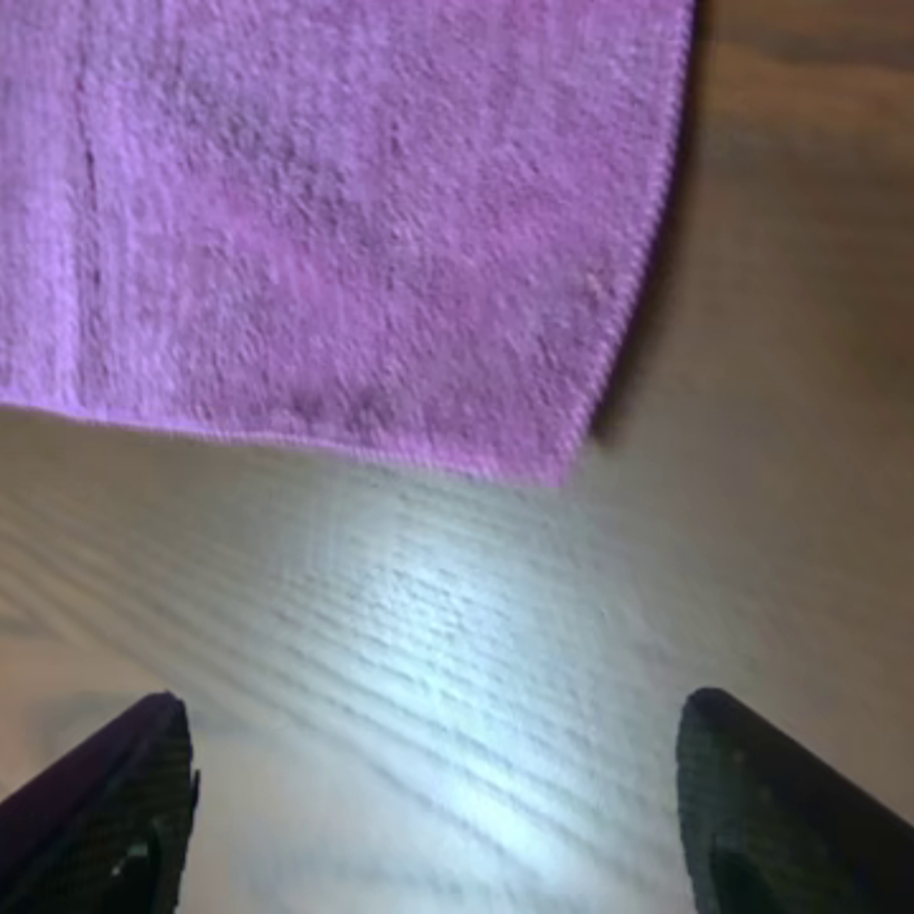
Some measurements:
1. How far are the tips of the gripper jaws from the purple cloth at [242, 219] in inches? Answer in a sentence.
That's about 6.8 inches.
